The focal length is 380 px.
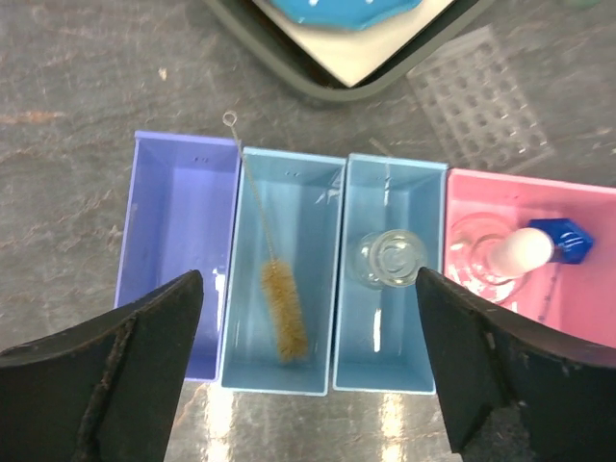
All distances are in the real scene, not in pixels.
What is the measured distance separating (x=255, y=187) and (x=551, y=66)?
0.326m

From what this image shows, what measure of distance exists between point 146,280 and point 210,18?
248 millimetres

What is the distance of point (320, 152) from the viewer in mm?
350

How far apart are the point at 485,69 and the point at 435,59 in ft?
0.177

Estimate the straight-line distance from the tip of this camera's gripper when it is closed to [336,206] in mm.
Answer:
139

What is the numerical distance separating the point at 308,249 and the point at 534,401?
27.0cm

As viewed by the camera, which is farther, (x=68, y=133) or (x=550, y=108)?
(x=550, y=108)

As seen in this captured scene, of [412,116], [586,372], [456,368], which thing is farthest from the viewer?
[412,116]

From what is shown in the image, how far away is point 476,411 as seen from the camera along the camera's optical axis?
9.6 cm

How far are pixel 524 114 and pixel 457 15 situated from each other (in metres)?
0.124

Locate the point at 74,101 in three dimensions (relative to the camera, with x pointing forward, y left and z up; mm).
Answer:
(333, 213, 117)

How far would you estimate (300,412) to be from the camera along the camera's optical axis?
1.062 ft

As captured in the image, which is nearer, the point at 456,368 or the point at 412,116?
the point at 456,368

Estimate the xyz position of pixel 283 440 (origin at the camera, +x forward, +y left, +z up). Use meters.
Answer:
(0.320, 0.026, -0.178)

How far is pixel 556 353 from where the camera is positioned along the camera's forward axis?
0.069 metres

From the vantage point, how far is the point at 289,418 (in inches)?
12.69

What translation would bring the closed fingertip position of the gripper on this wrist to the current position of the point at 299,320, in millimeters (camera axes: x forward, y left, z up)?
(155, 9, -52)

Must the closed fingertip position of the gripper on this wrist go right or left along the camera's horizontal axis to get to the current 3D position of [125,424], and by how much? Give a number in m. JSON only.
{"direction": "left", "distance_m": 0.043}

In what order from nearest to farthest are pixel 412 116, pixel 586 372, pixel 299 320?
pixel 586 372, pixel 299 320, pixel 412 116

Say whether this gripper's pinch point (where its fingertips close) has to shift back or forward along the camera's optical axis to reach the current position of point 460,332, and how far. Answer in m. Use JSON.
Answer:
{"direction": "back", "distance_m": 0.044}

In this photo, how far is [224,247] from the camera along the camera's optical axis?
0.331 meters

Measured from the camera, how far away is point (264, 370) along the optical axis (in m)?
0.295

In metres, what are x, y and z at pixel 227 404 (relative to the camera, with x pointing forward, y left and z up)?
(0.319, 0.073, -0.147)

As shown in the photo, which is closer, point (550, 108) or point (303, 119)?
point (303, 119)

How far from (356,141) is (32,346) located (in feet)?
1.022

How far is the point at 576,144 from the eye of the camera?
1.234 feet

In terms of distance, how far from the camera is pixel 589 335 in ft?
1.038
